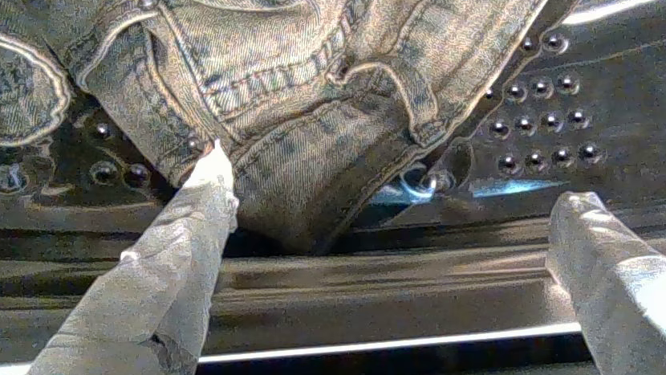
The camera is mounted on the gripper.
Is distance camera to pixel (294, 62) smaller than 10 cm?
no
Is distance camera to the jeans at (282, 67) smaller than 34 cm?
yes
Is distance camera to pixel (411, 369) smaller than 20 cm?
yes
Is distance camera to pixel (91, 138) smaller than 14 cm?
no
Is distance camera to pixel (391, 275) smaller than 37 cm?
yes
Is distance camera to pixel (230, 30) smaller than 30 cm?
yes
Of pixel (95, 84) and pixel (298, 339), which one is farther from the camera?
pixel (95, 84)
